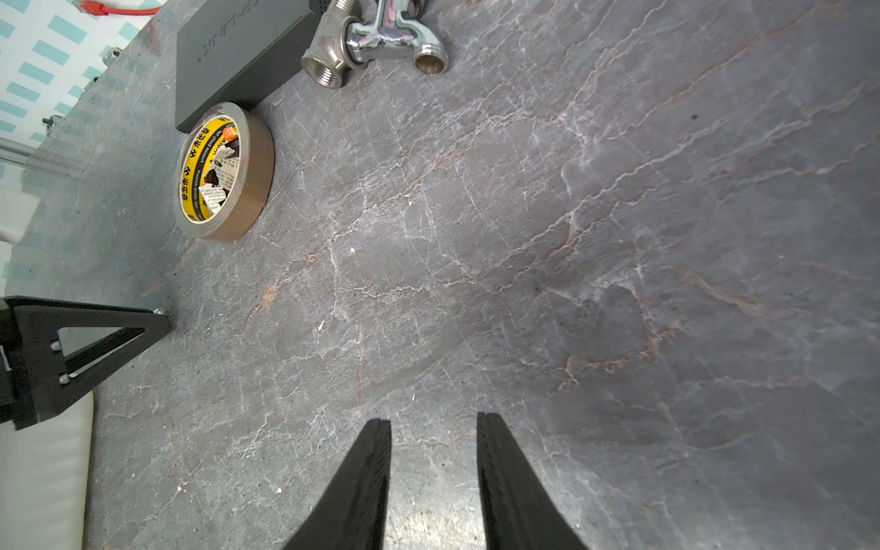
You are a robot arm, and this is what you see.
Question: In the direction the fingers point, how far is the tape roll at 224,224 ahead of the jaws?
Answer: 150 millimetres

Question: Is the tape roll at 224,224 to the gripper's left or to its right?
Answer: left

